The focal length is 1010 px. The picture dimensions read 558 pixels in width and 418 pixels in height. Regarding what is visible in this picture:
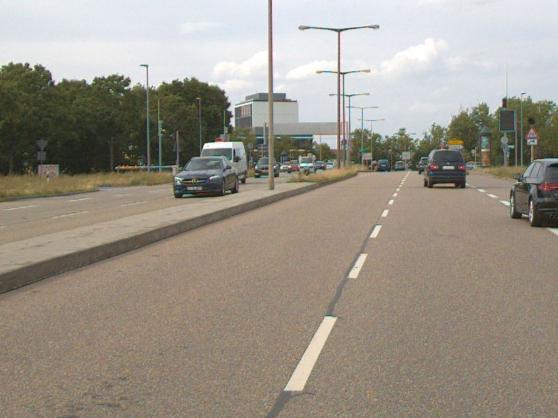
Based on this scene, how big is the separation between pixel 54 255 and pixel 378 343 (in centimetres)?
610

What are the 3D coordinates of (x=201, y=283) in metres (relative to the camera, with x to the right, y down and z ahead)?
(-0.86, 0.81, 11.78)

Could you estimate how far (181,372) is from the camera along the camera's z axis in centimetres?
710

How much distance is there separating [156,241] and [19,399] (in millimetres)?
10777

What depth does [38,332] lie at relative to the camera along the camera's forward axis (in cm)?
868

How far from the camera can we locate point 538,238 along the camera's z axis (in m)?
18.2

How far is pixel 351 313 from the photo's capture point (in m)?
9.50

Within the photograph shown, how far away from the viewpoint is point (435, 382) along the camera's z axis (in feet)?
21.8

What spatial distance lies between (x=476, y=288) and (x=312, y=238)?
7.08m

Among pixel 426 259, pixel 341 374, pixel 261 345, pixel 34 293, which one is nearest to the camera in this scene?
pixel 341 374

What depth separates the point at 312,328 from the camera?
868 centimetres

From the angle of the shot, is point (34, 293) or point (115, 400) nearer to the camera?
point (115, 400)

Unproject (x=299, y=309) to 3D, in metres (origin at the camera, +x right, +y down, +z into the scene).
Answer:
(0.20, 0.92, 9.84)

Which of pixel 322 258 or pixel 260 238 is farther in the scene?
pixel 260 238

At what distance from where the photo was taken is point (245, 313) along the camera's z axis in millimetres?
9555

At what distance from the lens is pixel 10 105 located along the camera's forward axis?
252 ft

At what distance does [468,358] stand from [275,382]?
1572 millimetres

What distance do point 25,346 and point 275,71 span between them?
94.9 feet

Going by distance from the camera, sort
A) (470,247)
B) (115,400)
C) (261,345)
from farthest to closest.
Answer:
(470,247) → (261,345) → (115,400)

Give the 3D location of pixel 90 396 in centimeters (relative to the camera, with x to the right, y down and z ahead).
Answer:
(-113, 108, 640)

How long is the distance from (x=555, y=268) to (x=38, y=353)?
25.4 feet

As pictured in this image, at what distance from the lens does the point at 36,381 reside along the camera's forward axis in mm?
6838
